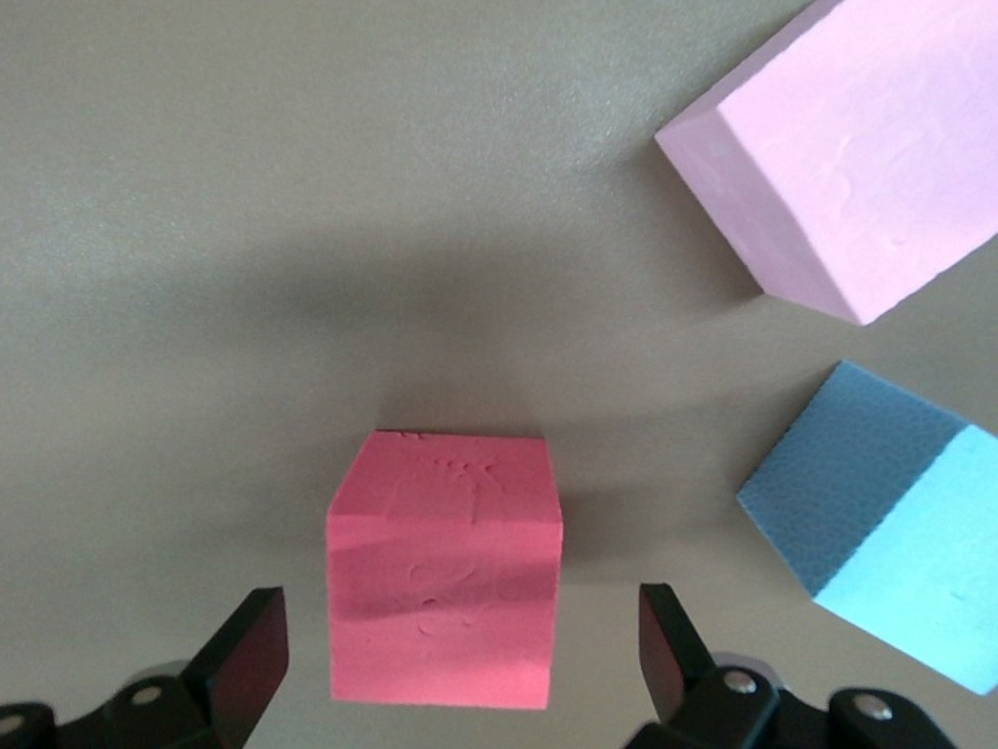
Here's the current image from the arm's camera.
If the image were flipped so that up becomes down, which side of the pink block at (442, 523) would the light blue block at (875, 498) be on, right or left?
Right
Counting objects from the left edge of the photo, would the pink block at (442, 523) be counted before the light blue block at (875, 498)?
Yes
